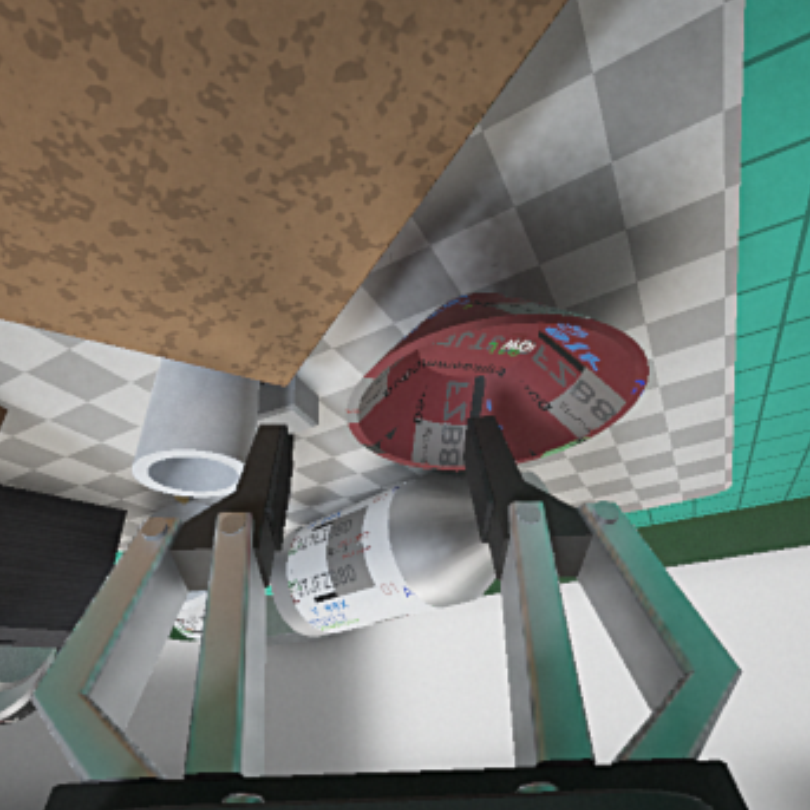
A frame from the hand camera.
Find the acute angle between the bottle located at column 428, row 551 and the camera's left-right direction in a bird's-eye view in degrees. 42°
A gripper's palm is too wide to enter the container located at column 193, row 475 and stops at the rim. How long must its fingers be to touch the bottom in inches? 1.5 inches
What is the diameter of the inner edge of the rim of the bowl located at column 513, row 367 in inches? 3.0 inches
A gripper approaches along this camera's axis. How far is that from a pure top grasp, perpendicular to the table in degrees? 60°
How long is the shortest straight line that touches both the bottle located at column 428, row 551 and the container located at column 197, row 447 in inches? 3.7 inches
